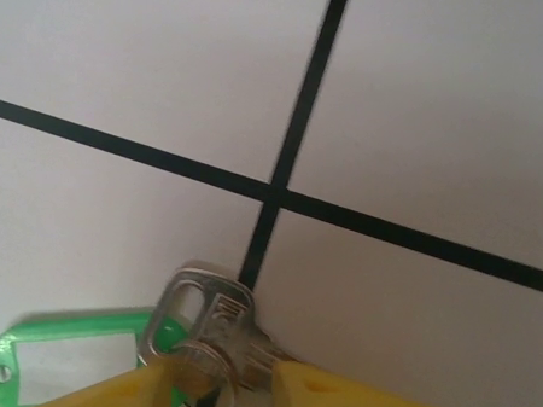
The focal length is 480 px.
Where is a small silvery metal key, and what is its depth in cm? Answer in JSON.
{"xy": [225, 352], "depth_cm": 9.8}
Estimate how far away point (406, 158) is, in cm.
9.4
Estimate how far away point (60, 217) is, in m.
0.108
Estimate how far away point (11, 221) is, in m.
0.111
